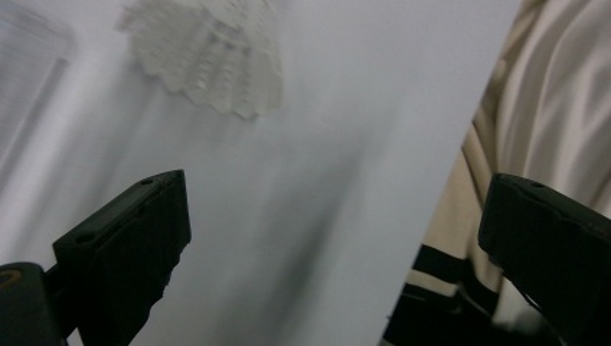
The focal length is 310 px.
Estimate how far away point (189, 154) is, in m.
0.150
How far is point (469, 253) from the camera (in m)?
0.230
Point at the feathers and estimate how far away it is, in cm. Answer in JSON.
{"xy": [209, 49], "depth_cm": 15.2}
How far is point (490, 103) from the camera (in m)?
0.225
